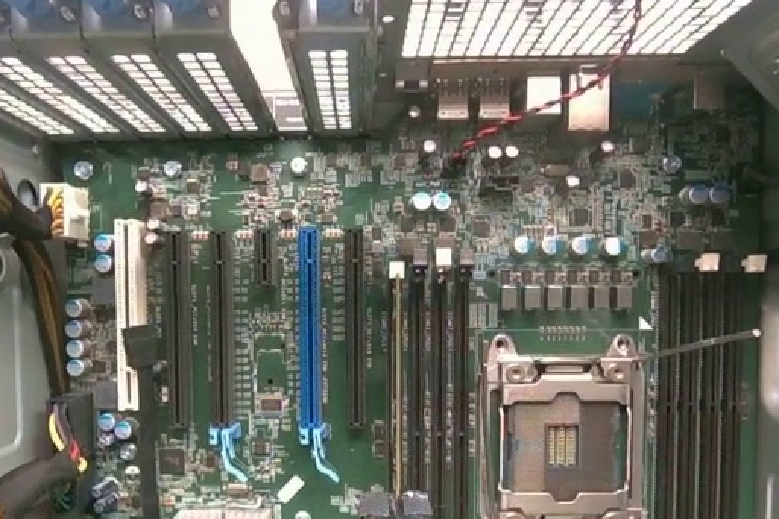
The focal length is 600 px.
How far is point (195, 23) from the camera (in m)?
0.17
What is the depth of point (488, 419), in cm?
27.7
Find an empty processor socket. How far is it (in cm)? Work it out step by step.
Pixel: (558, 439)
Opposite edges: (483, 443), (644, 443)
Apparent size = 644 − 483 = 161 px
Actual size ≈ 7.5 cm
Depth = focal length × actual size / apparent size = 600 × 7.5 / 161 = 28.0 cm
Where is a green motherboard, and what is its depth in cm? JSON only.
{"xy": [264, 396], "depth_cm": 28.1}
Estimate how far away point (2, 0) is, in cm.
16.2
